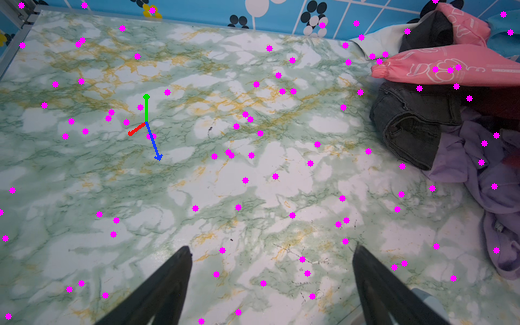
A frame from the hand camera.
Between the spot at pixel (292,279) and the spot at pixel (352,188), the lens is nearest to the spot at pixel (292,279).
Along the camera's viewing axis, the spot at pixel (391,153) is 36.4 cm out.
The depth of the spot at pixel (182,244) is 24.5 cm.
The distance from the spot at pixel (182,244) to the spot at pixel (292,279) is 15.7 cm.
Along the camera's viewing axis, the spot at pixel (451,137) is 37.6 cm out.
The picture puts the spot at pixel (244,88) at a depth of 36.3 cm.
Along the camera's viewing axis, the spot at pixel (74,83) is 30.4 cm out.
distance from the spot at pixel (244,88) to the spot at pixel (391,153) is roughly 31.7 cm
